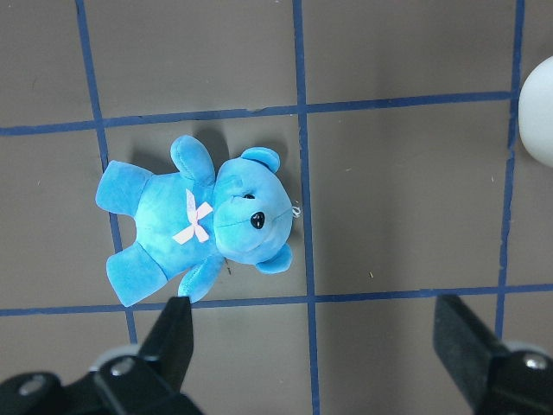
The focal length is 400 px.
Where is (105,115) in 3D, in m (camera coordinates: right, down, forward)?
(-0.204, -0.107, 0.467)

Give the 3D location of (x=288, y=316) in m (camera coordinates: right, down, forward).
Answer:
(0.010, 0.139, 0.503)

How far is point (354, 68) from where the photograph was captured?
0.449 metres

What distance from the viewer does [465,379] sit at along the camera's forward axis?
4.73 inches

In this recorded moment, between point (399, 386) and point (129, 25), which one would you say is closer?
point (129, 25)

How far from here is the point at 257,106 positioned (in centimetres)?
45.9

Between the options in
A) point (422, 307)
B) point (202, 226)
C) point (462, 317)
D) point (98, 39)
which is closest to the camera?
point (462, 317)

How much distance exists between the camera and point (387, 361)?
509mm

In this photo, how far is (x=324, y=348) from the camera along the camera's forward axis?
1.670ft

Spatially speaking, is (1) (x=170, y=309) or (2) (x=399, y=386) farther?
(2) (x=399, y=386)

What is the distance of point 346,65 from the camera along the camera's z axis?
0.449 meters

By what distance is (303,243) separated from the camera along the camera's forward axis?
485 millimetres

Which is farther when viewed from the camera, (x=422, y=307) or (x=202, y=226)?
(x=422, y=307)

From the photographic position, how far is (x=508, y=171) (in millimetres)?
463

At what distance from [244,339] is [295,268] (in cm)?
11.5

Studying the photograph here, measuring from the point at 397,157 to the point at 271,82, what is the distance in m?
0.169

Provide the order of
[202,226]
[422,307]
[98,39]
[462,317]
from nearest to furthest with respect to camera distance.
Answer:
[462,317], [202,226], [98,39], [422,307]

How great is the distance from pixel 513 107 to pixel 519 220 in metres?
0.132

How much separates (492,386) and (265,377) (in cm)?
45.8

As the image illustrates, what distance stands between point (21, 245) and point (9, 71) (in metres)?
0.209

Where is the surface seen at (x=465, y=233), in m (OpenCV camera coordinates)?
(0.221, 0.032, 0.477)

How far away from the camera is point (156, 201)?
0.430 metres
